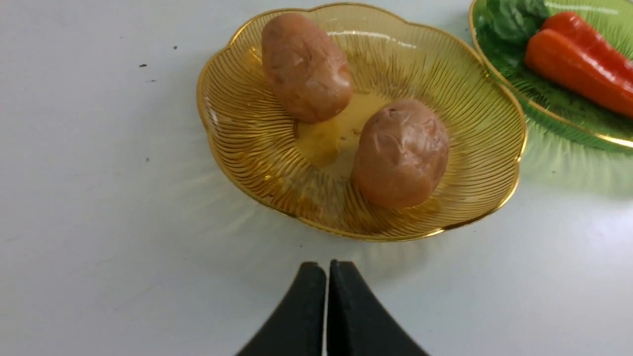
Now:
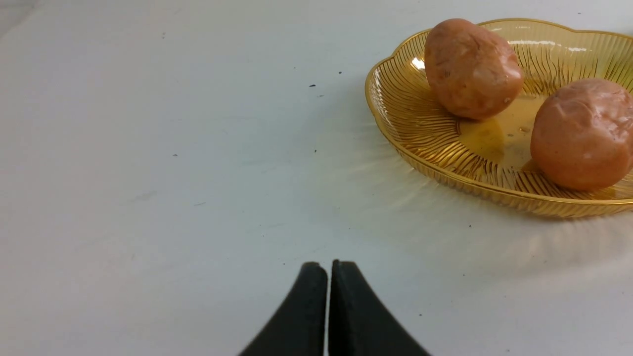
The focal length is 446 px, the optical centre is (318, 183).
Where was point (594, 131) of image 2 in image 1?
[401, 168]
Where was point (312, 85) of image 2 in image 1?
[143, 65]
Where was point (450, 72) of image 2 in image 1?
[283, 81]
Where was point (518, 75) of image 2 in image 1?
[348, 85]
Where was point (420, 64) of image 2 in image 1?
[259, 53]
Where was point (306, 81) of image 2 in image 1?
[136, 59]
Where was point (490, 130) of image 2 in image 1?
[324, 134]
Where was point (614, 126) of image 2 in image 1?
[420, 160]
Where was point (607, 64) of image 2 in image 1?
[433, 60]
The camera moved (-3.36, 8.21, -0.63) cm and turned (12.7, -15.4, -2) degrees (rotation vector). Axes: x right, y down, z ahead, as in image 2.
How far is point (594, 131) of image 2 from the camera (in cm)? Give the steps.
Same point in image 1: (401, 168)
Lens distortion: small
With the camera's turn undone = (401, 168) rotated by (-12.7, 15.4, 2) degrees = (537, 277)
Parallax in y = 277 - 131 = 146 px
Pixels from centre = 277 - 183 = 94 px
Depth = (focal length * move down - pixels from centre * move ahead) / parallax = (446 * 8.21 - 94 * (-0.63)) / 146 = (3661.66 - (-59.22)) / 146 = 3720.88 / 146 = 25.5 cm
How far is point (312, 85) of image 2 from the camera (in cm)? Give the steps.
Same point in image 1: (143, 65)
Lens distortion: small
With the camera's turn undone = (143, 65) rotated by (-12.7, 15.4, 2) degrees = (277, 168)
Parallax in y = 168 - 85 = 83 px
Pixels from centre = 168 - 183 = -15 px
Depth = (focal length * move down - pixels from centre * move ahead) / parallax = (446 * 8.21 - (-15) * (-0.63)) / 83 = (3661.66 - 9.45) / 83 = 3652.21 / 83 = 44.0 cm
